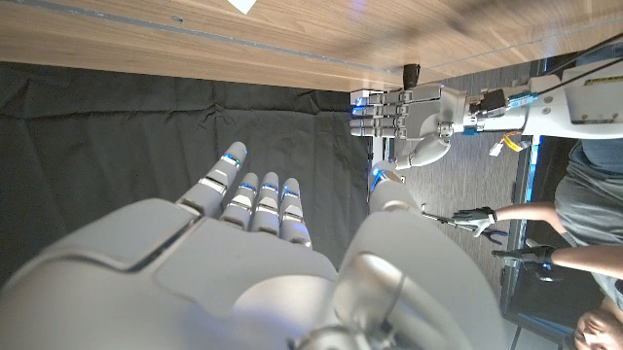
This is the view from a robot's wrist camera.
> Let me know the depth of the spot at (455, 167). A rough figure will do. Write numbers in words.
One hundred eighty-four centimetres
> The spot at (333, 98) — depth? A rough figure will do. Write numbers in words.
Ninety-two centimetres
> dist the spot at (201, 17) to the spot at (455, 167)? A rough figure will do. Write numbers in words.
Two hundred nine centimetres
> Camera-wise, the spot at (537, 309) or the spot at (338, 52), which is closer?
The spot at (338, 52)
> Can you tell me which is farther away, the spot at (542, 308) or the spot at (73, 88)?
The spot at (542, 308)
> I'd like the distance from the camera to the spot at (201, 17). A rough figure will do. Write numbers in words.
Twenty-eight centimetres
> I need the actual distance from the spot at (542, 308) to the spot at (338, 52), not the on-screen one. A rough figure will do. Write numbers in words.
Two hundred fifty centimetres
